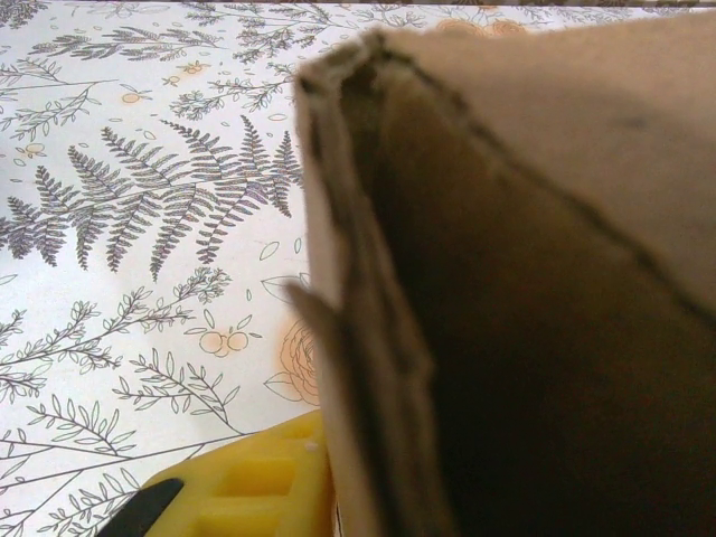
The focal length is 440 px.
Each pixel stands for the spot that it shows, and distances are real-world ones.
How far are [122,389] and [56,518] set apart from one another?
0.142 ft

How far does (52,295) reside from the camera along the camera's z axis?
0.180m

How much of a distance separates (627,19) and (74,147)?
1.397 feet

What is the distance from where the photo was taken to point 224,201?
8.48 inches

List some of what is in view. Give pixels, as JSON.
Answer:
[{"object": "paper box", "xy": [537, 280]}]

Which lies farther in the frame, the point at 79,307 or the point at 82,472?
the point at 79,307

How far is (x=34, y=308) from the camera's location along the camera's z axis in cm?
17.6

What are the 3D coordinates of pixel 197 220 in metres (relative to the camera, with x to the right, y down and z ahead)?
(-0.079, -0.023, 0.208)

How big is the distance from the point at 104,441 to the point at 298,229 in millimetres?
116

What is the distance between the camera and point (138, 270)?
0.191 meters

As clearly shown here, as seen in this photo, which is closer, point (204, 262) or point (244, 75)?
point (204, 262)

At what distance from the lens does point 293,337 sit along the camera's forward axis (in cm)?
18.3

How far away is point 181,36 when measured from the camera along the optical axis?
0.281 meters

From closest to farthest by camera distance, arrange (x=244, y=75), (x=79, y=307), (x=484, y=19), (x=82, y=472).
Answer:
(x=82, y=472), (x=79, y=307), (x=244, y=75), (x=484, y=19)

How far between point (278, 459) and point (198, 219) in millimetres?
161

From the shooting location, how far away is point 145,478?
0.064m

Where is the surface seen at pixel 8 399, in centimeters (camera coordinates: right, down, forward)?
(-12.9, 4.8, 15.7)

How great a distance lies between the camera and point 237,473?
0.239 feet
